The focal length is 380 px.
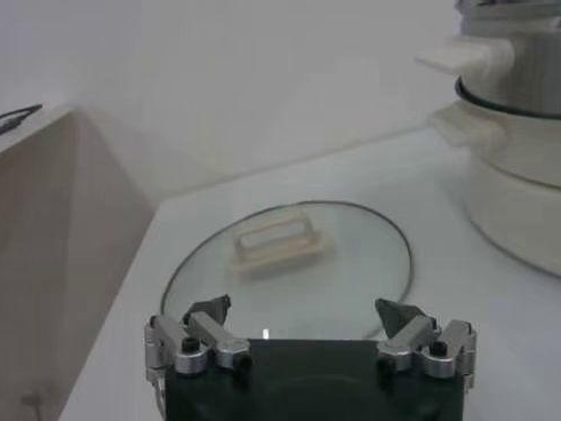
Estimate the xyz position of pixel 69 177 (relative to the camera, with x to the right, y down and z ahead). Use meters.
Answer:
(-0.372, -0.057, 0.668)

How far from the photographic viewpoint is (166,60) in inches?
22.84

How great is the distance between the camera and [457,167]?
50.5cm

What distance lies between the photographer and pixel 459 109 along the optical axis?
33.5cm

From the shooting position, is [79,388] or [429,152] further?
[429,152]

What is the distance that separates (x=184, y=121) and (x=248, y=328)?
39.6 cm

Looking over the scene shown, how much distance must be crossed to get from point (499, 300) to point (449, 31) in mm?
451

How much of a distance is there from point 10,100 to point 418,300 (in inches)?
25.99

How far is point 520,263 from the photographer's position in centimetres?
33.8

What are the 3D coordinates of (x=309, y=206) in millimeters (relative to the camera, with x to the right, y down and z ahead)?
(40, -6, 521)

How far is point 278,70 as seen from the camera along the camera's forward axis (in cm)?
59.5

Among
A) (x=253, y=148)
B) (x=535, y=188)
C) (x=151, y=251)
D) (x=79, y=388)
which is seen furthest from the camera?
(x=253, y=148)

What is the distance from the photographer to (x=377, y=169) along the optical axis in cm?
56.0

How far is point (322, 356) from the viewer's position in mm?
151

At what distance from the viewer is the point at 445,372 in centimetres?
13.7

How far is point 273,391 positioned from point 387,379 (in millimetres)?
43

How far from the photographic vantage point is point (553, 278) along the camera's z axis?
1.032 ft

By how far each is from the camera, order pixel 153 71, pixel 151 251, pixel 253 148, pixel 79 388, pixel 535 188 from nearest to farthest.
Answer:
1. pixel 535 188
2. pixel 79 388
3. pixel 151 251
4. pixel 153 71
5. pixel 253 148

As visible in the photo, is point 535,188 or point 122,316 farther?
point 122,316

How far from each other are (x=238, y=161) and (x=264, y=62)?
0.174m

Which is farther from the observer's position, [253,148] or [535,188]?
[253,148]

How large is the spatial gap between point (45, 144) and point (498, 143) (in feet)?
2.184

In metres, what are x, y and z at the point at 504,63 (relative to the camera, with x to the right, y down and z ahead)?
(0.157, -0.103, 0.257)
